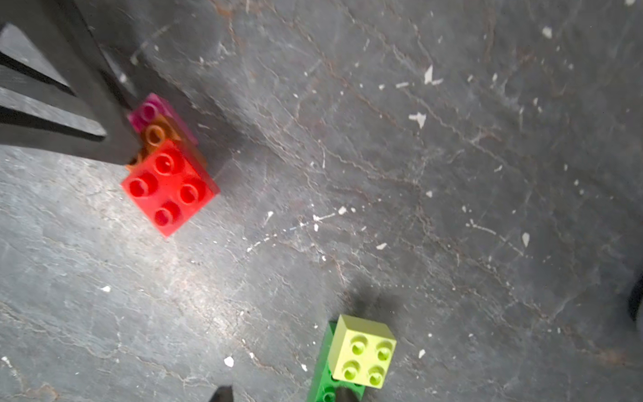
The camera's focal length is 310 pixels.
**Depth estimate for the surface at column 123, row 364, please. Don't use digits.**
Eight inches

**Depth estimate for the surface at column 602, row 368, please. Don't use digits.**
Ten inches

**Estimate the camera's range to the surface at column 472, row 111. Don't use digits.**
Eight inches

